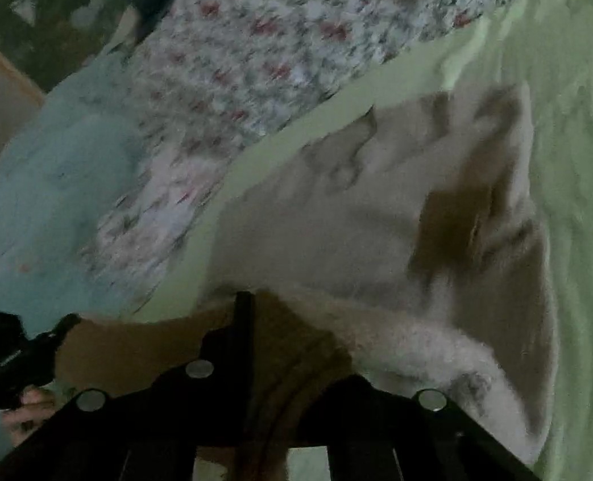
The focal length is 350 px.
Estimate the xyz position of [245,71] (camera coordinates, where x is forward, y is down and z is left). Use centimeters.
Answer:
(57.5, -30.5, 8.7)

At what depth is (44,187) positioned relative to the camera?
24.87 inches

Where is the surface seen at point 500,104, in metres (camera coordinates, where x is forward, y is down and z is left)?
(0.282, -0.126, -0.204)

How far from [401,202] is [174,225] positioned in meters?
0.550

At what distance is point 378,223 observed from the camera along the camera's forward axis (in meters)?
0.352

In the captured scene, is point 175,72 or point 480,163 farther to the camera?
point 175,72

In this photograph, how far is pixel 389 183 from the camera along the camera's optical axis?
37.2 cm

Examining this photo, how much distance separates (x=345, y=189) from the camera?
0.411m

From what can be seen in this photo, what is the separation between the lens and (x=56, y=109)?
70.4cm

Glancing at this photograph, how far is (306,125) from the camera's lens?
1.926 feet

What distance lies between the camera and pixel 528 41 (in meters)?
0.282

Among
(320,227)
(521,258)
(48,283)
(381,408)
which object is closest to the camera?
(381,408)

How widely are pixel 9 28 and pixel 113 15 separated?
2.271 ft

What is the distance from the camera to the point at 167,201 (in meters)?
0.746

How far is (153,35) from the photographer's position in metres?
0.594

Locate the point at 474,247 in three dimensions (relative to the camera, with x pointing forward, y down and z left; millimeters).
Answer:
(237, 7, -133)

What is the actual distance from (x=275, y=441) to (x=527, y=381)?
0.151 m

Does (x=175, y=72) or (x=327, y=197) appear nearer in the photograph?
(x=327, y=197)

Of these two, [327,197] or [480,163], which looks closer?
[480,163]

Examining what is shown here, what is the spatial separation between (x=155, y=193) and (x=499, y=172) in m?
0.708

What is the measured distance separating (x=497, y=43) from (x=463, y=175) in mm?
204

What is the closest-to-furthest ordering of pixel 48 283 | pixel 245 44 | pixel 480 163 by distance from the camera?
1. pixel 480 163
2. pixel 245 44
3. pixel 48 283

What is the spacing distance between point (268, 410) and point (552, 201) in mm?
244
